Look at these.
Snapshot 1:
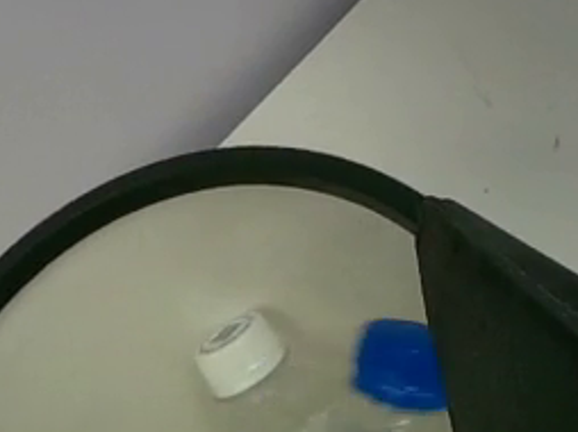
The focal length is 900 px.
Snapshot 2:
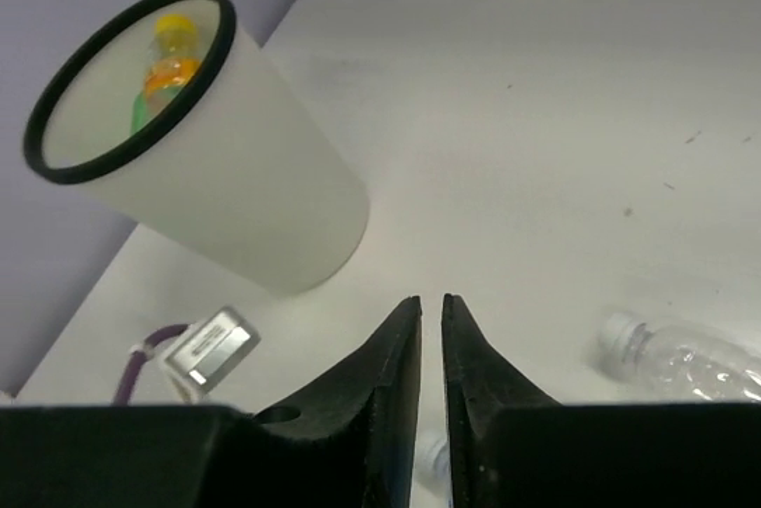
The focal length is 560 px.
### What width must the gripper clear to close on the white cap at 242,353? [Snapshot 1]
0.9 inches

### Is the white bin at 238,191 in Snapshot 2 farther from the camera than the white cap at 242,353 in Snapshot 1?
yes

